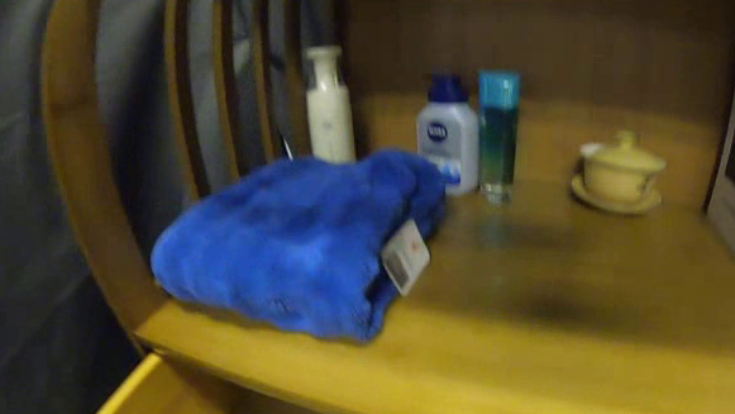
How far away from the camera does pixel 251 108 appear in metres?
0.377

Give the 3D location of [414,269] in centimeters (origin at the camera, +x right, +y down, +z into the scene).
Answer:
(3.1, 4.8, 27.4)

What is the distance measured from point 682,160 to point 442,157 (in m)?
0.262

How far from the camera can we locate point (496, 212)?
372 mm

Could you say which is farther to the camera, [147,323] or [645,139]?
[645,139]

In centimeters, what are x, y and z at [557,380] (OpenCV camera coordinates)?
(9.1, 9.4, 16.8)

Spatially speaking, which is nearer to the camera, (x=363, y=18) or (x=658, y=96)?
(x=658, y=96)

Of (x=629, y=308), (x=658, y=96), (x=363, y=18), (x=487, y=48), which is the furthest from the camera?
(x=363, y=18)

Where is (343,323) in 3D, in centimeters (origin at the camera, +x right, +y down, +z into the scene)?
(-1.4, 6.8, 20.6)

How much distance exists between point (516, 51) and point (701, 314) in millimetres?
346

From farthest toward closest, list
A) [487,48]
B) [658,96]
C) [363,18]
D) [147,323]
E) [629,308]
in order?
[363,18], [487,48], [658,96], [147,323], [629,308]

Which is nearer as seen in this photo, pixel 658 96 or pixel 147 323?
pixel 147 323

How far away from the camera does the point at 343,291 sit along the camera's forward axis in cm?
20.4

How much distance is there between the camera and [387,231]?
24.6 cm

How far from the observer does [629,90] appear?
0.359 m

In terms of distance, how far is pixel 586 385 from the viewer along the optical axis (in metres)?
0.161

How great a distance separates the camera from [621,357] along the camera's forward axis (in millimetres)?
174

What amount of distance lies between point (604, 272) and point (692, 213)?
0.202 m

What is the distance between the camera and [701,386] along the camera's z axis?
0.140 m

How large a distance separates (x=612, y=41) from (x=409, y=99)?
0.240 meters

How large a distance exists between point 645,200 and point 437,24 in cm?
31.0

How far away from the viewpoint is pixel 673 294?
0.720ft

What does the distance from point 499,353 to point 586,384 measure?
5.0cm
